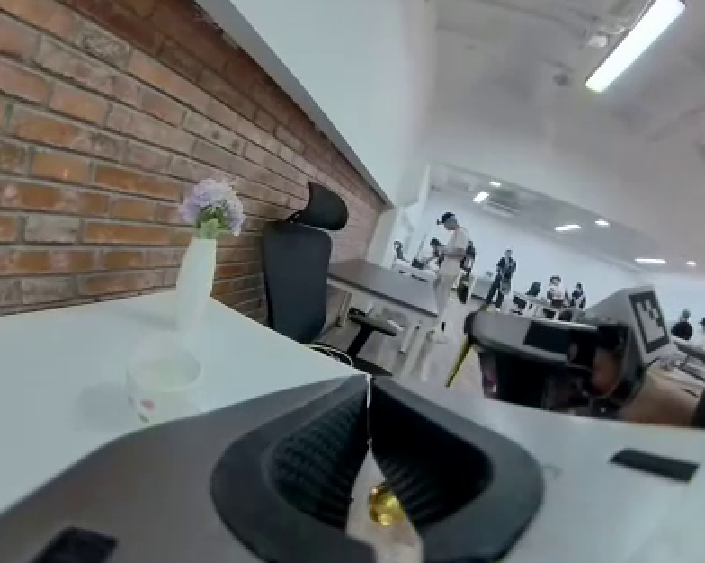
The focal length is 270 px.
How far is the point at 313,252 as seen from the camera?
1.225 metres

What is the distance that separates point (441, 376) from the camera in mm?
2618

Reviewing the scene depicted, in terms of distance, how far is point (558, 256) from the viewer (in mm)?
3927

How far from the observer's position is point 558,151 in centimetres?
248.0

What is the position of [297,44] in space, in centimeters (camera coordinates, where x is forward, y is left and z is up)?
(56.4, 16.0, 63.4)

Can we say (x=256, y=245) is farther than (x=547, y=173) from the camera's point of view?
No

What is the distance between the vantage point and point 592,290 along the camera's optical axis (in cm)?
382.8

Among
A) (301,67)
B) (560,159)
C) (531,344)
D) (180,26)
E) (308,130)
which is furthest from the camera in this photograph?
(560,159)

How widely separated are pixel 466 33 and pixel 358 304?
3145 mm

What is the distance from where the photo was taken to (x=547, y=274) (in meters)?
4.061

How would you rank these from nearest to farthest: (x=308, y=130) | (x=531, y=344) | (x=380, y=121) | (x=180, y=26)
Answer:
(x=531, y=344) < (x=180, y=26) < (x=308, y=130) < (x=380, y=121)

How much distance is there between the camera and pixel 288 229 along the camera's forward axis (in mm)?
1033

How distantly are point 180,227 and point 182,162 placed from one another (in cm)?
17.6

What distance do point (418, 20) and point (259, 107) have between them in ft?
5.094

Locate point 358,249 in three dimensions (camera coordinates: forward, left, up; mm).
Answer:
(2686, -61, 321)

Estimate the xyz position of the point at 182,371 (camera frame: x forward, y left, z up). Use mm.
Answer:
(342, 233, -128)

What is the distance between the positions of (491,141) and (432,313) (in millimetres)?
2510

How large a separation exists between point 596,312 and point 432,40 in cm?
285.6

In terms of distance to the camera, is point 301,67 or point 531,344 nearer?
point 531,344

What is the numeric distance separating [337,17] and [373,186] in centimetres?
146.4

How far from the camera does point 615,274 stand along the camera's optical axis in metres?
3.607

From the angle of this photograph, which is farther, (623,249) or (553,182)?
(623,249)

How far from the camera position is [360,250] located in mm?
2765
